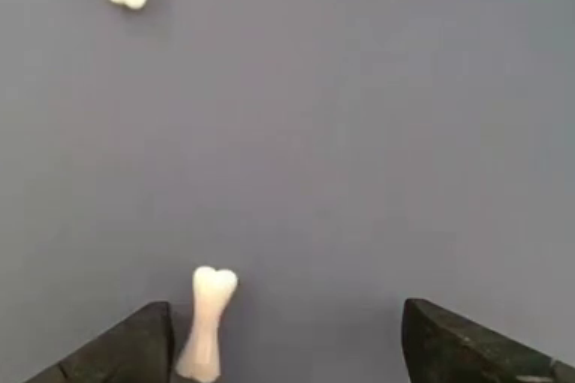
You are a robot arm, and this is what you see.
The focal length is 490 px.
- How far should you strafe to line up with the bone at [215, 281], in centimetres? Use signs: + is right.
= -1.6
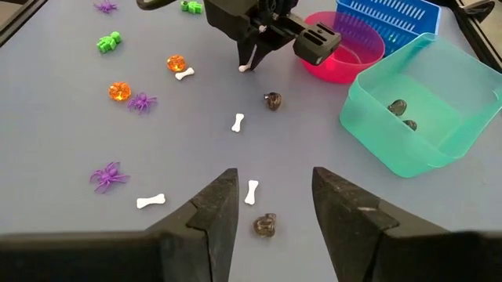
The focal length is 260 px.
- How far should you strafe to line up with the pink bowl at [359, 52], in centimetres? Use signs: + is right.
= +15.9
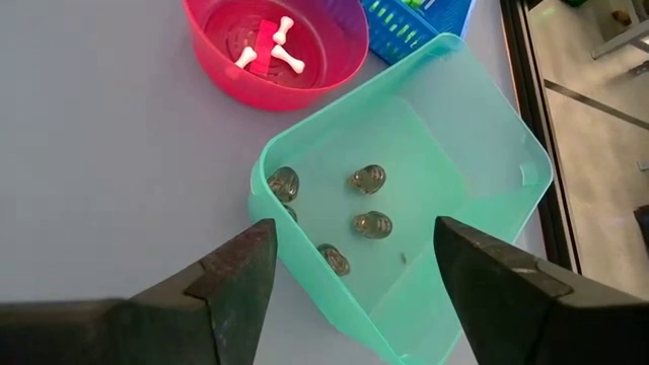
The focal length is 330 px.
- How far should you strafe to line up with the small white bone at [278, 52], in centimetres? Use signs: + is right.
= -4.3
